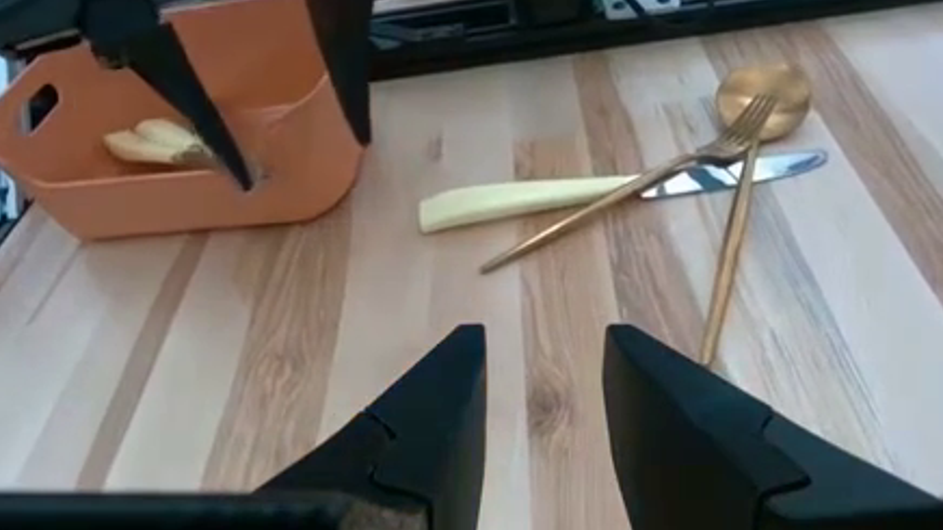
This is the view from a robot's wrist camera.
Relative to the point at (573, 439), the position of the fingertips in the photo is higher.
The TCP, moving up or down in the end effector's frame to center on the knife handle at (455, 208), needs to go 6.4 centimeters down.
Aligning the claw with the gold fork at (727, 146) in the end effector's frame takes 12.5 centimeters right and 3.5 centimeters down.
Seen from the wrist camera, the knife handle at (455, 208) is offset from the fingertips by 2.5 centimeters left.
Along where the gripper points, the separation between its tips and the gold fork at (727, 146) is 28.1 centimeters.
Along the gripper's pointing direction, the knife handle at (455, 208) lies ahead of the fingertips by 25.9 centimeters.
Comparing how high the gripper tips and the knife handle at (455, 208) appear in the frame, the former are lower.
